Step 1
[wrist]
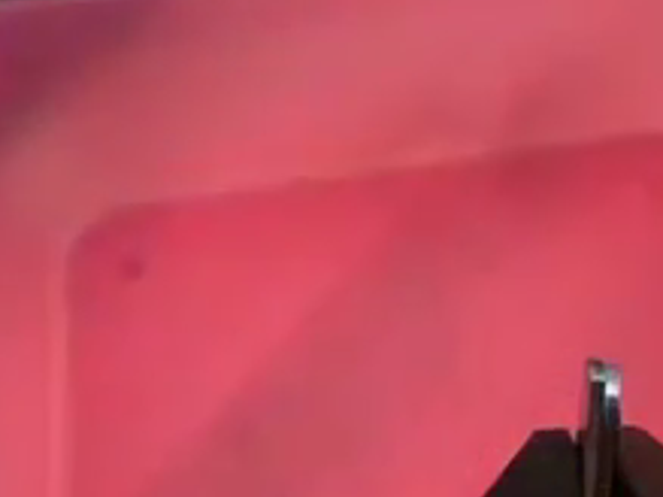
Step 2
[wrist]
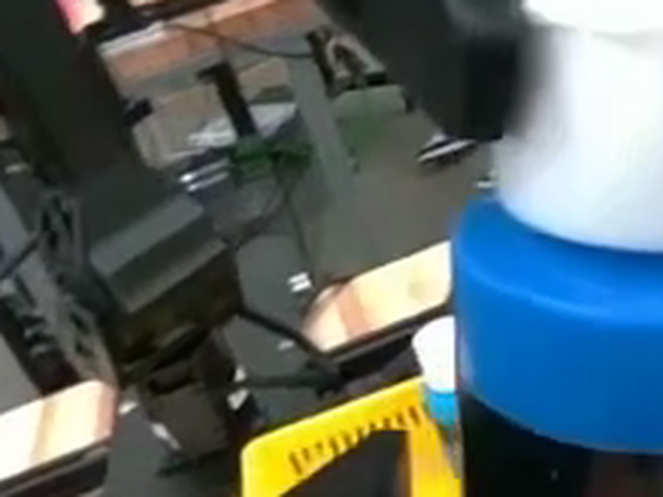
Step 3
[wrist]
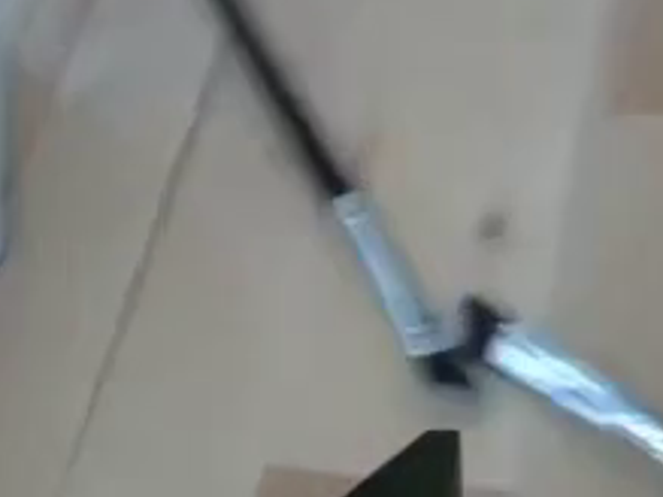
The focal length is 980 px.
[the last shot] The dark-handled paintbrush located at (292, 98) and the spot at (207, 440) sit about 7.6 cm from each other.
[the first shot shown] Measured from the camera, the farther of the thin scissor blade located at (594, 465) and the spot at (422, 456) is the spot at (422, 456).
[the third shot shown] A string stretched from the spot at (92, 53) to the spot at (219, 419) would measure 11.3 cm.
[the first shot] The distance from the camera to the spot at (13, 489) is 21.9 cm.
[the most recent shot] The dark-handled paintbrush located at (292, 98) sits 21.8 cm from the camera.
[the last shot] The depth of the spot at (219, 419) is 18.7 cm.
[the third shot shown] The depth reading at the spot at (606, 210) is 17.3 cm.
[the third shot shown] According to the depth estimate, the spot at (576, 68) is 19.1 cm from the camera.
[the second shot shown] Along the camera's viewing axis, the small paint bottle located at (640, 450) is 7.3 cm out.
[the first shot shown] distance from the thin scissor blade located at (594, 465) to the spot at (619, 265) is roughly 14.5 cm
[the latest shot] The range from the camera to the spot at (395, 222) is 19.2 cm.
